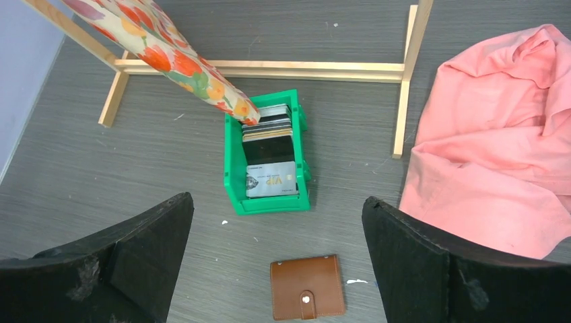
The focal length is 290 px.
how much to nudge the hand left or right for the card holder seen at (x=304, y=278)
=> 1.4 inches to the right
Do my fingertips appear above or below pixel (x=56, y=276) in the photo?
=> Above
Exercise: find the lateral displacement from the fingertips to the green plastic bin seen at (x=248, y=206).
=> 1.9 inches to the left
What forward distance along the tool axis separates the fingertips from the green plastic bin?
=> Approximately 6.4 inches
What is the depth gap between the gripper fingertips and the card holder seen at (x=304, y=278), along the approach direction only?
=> Approximately 2.5 inches
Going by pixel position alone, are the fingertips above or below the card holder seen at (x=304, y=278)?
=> Above
